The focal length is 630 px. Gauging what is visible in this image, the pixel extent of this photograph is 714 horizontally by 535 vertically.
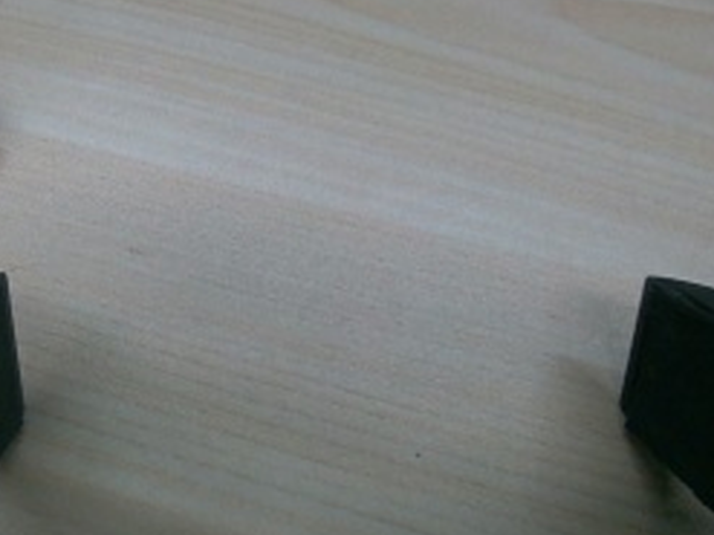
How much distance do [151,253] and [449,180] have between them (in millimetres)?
56

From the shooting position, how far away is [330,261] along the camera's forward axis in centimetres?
11.0

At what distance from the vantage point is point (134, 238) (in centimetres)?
10.7

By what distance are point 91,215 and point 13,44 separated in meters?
0.05

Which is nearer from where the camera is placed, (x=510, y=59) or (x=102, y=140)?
(x=102, y=140)

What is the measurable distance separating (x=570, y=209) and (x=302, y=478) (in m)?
0.07

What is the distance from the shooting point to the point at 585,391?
0.11m

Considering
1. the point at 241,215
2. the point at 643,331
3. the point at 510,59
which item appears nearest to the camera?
the point at 643,331

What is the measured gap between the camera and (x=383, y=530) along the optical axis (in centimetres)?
9.2

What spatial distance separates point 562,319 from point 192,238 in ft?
0.21

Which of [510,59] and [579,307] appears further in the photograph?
[510,59]

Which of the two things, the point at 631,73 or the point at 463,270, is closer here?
the point at 463,270

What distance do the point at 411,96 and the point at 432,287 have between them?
0.04m

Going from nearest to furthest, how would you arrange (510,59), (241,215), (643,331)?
(643,331)
(241,215)
(510,59)

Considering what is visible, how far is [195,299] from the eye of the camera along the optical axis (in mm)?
104

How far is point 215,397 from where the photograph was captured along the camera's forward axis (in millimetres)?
97

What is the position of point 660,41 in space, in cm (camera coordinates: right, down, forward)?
(6.4, -4.8, 14.3)

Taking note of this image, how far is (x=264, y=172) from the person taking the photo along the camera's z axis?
0.12 metres

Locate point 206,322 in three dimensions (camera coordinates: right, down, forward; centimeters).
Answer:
(-2.5, 0.9, 10.2)

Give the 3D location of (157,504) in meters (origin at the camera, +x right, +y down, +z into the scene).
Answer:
(-0.029, 0.035, 0.089)

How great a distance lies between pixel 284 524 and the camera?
0.297ft

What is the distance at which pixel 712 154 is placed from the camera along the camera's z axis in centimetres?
13.0

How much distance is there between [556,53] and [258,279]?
0.266 ft
